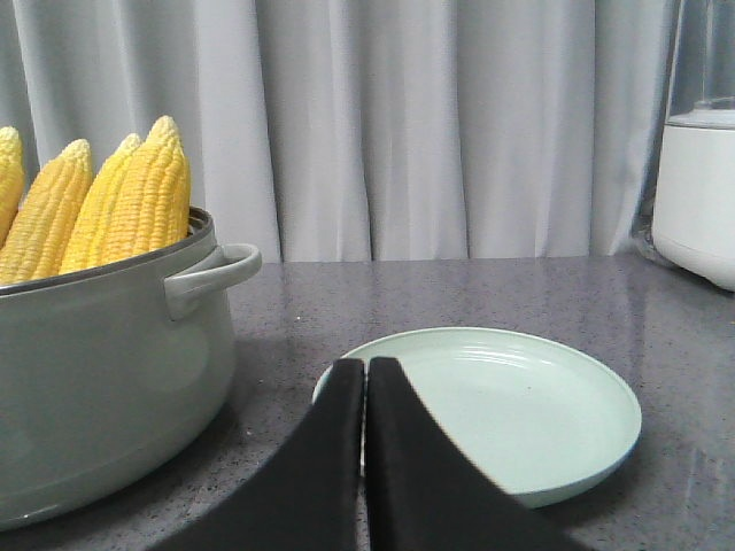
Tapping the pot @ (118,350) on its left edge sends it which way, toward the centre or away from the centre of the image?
toward the centre

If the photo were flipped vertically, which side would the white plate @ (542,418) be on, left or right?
right

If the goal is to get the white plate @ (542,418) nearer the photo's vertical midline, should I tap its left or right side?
right

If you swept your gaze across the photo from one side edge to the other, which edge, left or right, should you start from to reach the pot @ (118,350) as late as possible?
right

